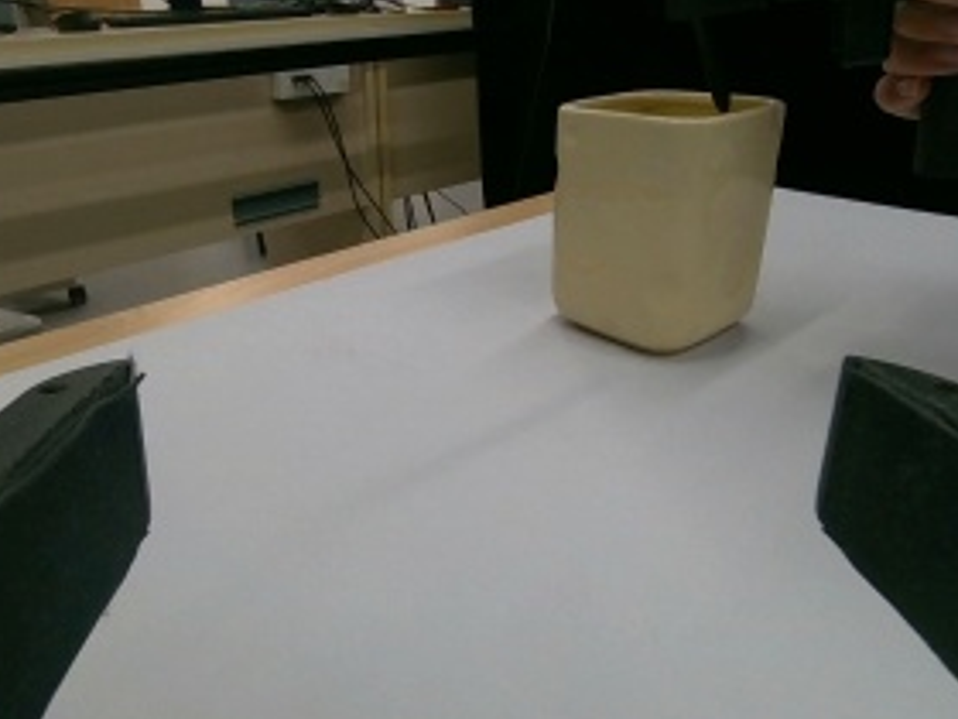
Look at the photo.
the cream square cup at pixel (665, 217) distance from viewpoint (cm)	31.7
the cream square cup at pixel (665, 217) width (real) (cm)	9.8
